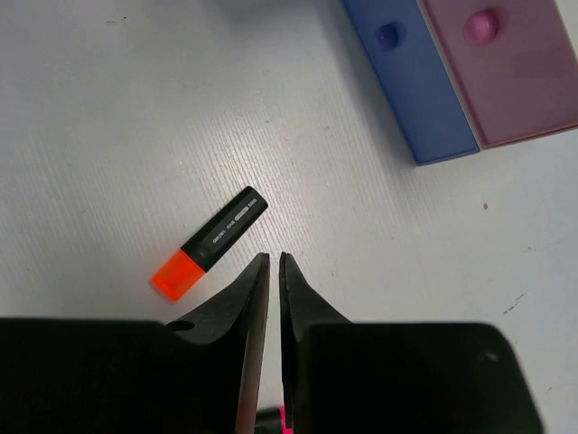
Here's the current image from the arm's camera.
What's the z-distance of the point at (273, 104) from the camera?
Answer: Roughly 0.300 m.
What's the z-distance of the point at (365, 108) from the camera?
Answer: Roughly 0.324 m.
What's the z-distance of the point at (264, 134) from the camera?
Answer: Roughly 0.297 m.
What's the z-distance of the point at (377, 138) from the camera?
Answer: Roughly 0.327 m.
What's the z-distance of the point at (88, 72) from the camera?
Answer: Roughly 0.261 m.
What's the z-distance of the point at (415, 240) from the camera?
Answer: Roughly 0.337 m.
